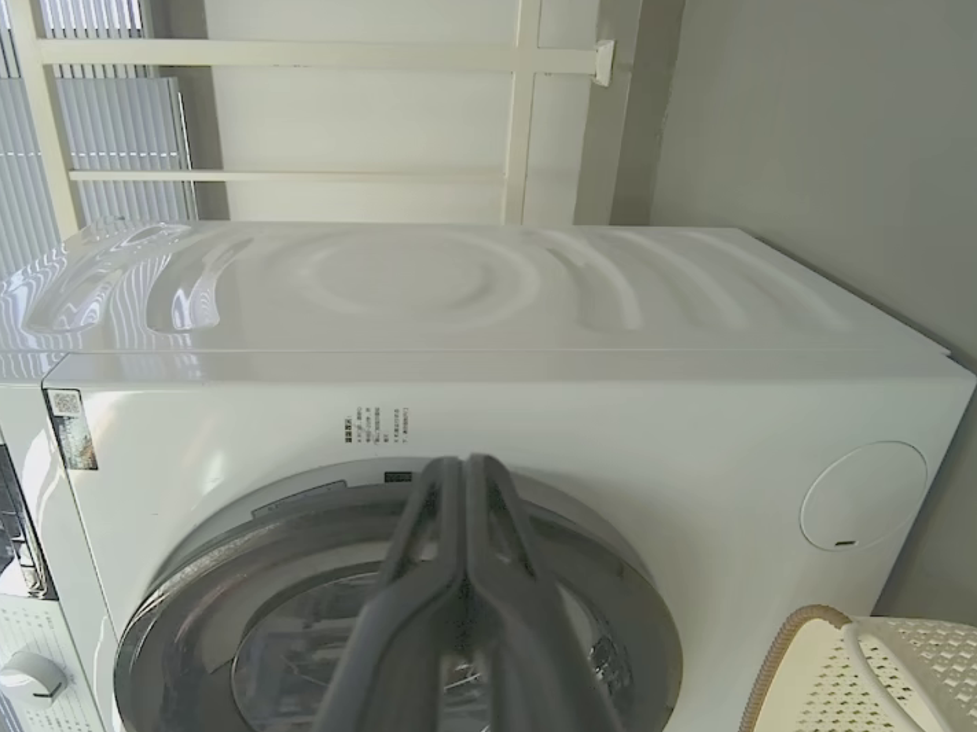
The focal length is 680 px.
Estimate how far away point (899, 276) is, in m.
0.576
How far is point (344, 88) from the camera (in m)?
1.098
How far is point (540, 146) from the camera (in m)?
1.172
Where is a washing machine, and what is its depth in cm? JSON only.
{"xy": [177, 411], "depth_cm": 42.9}
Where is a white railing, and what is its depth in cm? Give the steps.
Position in the image: (43, 54)
Endpoints: (18, 55), (537, 40)
Size in pixels = √((537 − 18)² + (55 − 40)²) = 519 px
True size ≈ 74.0 cm
Distance = focal length × true size / size in pixels = 680 × 74.0 / 519 = 97.0 cm
